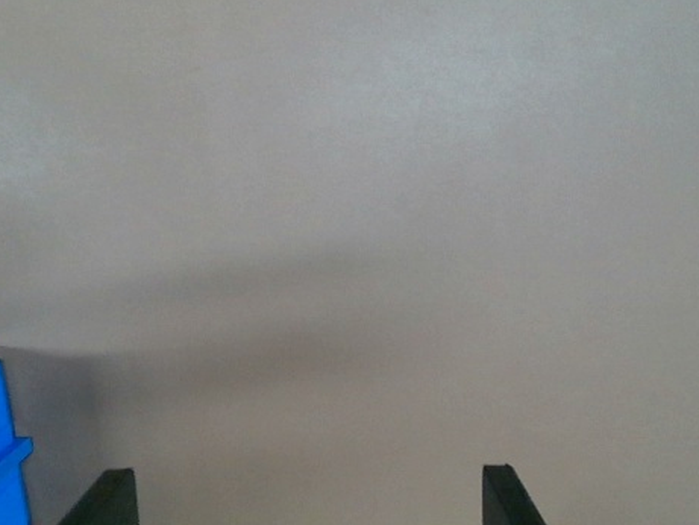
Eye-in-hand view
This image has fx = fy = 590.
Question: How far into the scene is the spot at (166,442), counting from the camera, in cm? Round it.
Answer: 69 centimetres

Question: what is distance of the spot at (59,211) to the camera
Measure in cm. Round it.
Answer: 65 centimetres

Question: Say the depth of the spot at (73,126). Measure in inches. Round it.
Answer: 25 inches

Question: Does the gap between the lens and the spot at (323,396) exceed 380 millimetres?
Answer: yep

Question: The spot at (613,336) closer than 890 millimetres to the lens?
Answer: yep

